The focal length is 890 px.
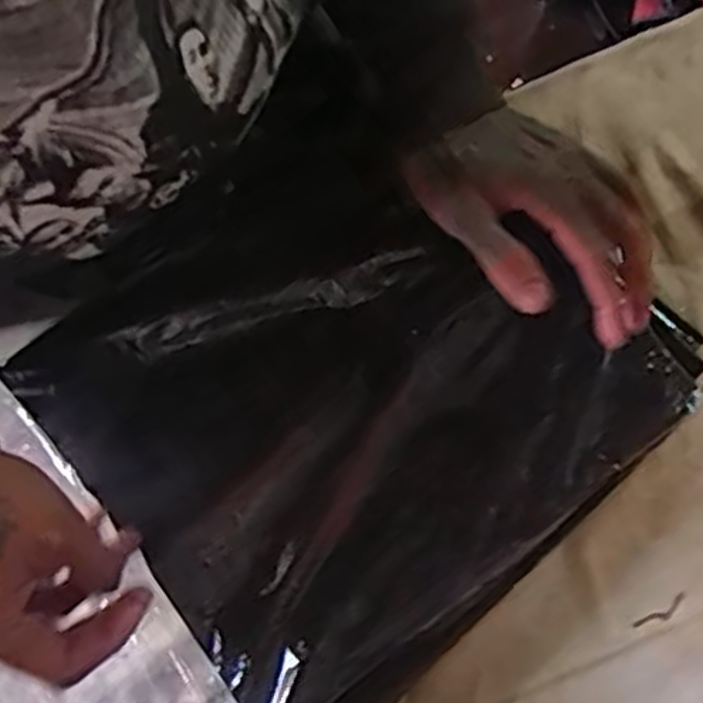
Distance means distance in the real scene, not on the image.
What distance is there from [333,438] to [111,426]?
0.402 feet

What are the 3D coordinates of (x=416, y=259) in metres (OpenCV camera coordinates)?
(0.037, -0.053, 0.508)

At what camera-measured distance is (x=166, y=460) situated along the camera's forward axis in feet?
1.631

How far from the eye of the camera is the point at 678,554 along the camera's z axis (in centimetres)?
51.8

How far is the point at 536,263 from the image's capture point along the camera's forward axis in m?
0.451

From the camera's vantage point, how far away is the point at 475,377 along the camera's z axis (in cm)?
49.4

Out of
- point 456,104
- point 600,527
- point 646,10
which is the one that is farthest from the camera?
point 646,10

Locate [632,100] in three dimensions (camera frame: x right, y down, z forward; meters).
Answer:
(0.183, -0.164, 0.569)

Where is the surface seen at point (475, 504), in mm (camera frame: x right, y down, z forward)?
(67, 83, 479)

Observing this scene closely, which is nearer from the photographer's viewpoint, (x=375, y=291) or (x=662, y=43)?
(x=375, y=291)

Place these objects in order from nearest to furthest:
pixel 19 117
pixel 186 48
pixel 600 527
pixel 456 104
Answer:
pixel 19 117 → pixel 186 48 → pixel 456 104 → pixel 600 527

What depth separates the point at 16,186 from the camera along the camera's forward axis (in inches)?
14.03

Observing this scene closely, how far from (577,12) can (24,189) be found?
2.692 ft

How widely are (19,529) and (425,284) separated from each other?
0.242m

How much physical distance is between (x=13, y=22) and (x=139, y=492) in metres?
0.283

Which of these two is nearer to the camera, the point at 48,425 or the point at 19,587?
the point at 19,587

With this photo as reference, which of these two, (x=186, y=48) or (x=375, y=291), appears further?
(x=375, y=291)

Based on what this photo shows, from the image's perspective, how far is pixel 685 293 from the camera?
544 millimetres

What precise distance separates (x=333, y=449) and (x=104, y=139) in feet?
0.688

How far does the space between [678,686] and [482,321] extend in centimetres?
23.7

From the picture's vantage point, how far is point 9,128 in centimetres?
32.8

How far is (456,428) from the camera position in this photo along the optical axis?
19.23 inches

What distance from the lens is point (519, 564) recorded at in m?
0.478
